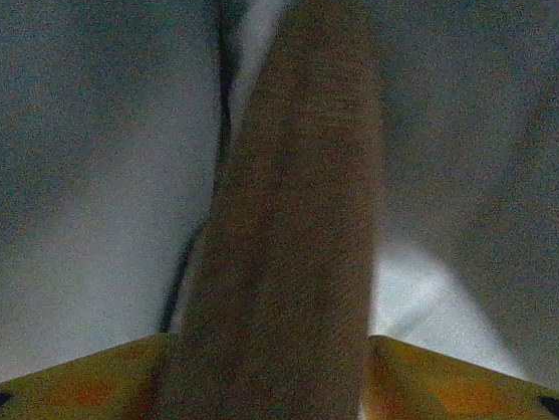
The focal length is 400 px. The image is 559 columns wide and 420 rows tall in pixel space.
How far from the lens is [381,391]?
7.8 cm

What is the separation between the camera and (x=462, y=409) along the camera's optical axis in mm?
71

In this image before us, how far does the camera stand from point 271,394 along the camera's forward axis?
64 millimetres

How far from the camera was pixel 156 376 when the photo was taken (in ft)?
0.24

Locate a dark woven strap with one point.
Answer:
[287,172]

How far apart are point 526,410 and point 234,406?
0.148 feet

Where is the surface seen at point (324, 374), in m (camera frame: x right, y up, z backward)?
(0.008, -0.028, -0.067)

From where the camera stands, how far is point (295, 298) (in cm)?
7.3

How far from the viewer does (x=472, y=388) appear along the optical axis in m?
0.07

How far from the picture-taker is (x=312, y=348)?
0.07 metres

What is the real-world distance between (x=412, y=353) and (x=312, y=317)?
0.082ft

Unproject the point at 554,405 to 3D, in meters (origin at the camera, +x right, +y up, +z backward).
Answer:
(0.043, -0.030, -0.062)

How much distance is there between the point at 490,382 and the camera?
6.9 cm
